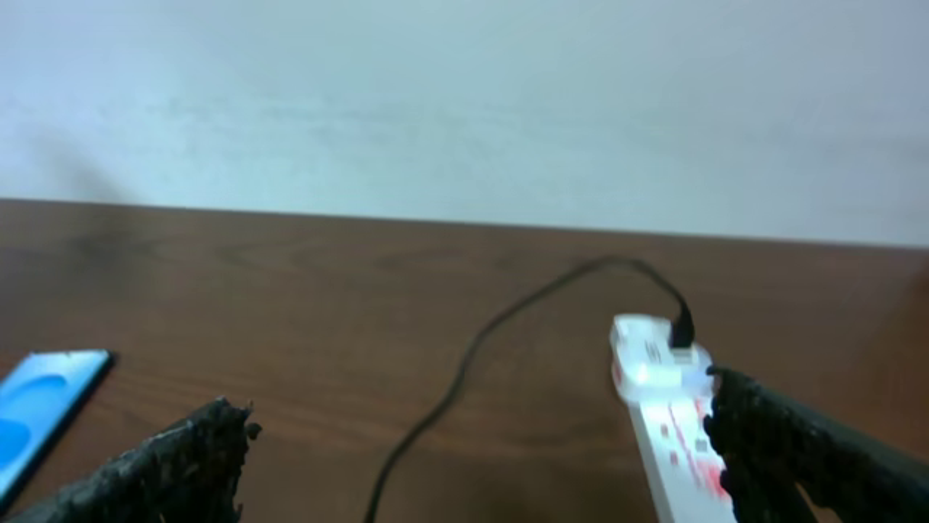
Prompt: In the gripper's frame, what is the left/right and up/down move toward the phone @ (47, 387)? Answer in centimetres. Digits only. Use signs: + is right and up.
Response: [-34.0, -18.3]

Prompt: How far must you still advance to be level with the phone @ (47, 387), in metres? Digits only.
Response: 0.230

